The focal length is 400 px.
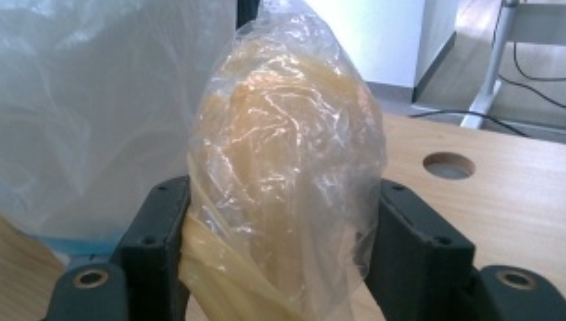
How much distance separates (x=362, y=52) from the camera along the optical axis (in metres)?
1.845

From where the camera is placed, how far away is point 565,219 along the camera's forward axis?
358mm

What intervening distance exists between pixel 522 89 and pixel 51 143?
6.717 ft

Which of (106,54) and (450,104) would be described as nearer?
(106,54)

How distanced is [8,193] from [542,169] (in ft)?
1.492

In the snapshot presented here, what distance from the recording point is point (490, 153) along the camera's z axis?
1.459 feet

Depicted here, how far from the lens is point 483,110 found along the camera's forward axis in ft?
5.572

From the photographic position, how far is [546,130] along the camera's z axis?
5.241 ft

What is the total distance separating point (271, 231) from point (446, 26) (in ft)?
7.406

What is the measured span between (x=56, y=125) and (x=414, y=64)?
173.8 cm

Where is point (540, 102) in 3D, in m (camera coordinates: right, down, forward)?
(1.047, -0.232, 1.772)

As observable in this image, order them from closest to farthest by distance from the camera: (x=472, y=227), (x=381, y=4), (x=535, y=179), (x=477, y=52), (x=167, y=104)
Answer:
(x=167, y=104)
(x=472, y=227)
(x=535, y=179)
(x=381, y=4)
(x=477, y=52)

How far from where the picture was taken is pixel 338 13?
5.931 feet

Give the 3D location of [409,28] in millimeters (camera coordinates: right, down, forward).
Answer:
(496, -523, 1699)

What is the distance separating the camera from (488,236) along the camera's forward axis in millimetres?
347

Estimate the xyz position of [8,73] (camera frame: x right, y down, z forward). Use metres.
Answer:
(-0.126, -0.040, 0.175)

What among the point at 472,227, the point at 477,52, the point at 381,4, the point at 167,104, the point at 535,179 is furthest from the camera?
the point at 477,52

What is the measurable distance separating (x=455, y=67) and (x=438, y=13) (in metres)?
0.339

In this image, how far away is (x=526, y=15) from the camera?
159.8cm

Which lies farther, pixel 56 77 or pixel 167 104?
pixel 167 104

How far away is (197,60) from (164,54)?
27 millimetres

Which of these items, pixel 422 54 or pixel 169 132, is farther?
pixel 422 54

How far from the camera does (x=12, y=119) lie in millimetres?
188
